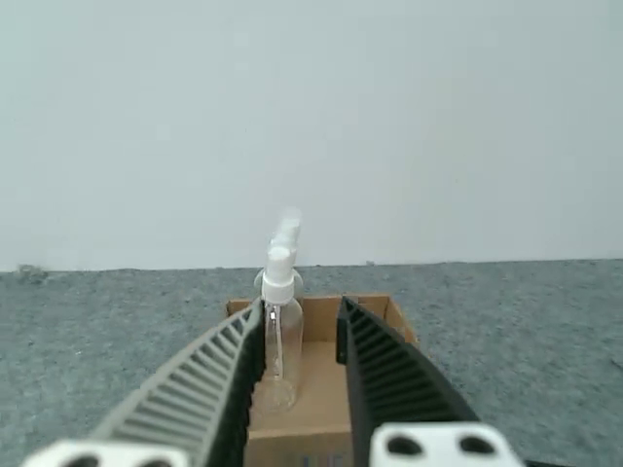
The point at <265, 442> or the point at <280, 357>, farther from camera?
The point at <280, 357>

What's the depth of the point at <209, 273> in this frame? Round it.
54 centimeters

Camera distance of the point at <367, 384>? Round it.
10 centimeters

